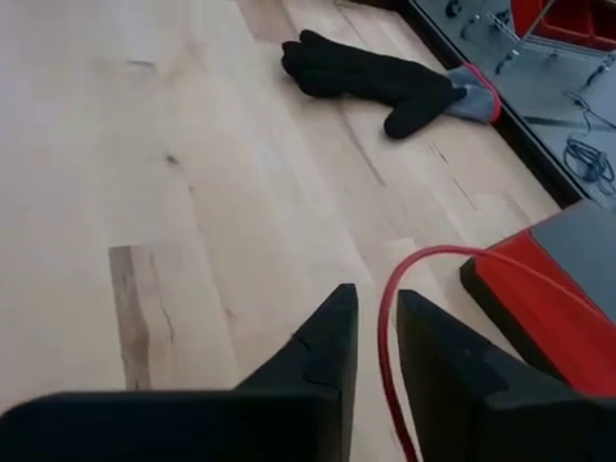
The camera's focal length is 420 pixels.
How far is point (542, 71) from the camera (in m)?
3.052
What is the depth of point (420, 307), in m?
0.091
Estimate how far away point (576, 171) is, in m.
2.220
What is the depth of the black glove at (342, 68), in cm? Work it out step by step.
True span ≈ 14.5 cm
Endpoints: (288, 42), (437, 116)
Span in the image = √((437 − 288)² + (116 − 42)²) = 166 px
Distance = focal length × true span / span in the image = 420 × 14.5 / 166 = 36.7 cm
